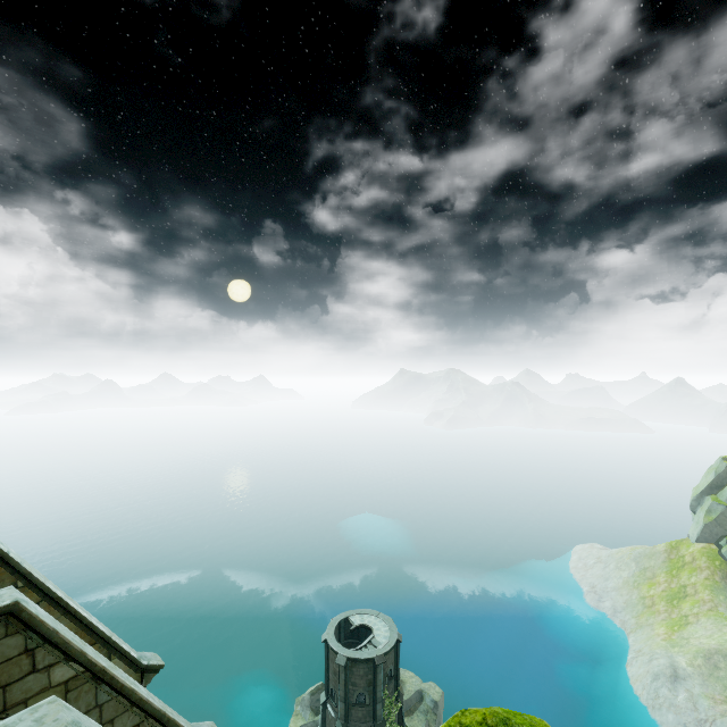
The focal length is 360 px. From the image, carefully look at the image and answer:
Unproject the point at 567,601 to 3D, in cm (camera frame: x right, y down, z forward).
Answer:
(3709, 4329, 6612)

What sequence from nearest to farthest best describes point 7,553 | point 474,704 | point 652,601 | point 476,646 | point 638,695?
1. point 7,553
2. point 638,695
3. point 474,704
4. point 652,601
5. point 476,646

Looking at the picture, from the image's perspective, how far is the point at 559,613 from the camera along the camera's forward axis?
2537 inches

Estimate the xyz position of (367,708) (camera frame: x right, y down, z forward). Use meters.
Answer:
(0.35, 30.17, 31.81)

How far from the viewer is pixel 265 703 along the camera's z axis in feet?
156

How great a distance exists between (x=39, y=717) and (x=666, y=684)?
65.3 meters

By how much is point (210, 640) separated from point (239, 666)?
406 inches

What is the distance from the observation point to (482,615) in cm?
7062

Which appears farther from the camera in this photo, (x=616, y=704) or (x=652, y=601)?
(x=652, y=601)

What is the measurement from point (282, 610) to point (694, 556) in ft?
249

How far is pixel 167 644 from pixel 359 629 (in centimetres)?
5320

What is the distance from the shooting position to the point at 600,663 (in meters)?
54.2

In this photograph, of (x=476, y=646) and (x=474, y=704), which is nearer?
(x=474, y=704)

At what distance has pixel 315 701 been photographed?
37.7 m

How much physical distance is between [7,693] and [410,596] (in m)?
86.0

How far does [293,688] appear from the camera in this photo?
51.7 m

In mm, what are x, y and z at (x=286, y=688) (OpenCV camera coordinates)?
(-10758, 45661, 51000)

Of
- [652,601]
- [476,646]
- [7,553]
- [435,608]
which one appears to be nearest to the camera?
[7,553]

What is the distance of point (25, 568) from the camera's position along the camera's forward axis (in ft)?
34.7

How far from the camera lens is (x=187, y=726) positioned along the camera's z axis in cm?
998

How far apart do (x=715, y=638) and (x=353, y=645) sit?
1818 inches

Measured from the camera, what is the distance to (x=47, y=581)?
1116 cm

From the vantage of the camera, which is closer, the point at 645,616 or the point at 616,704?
the point at 616,704
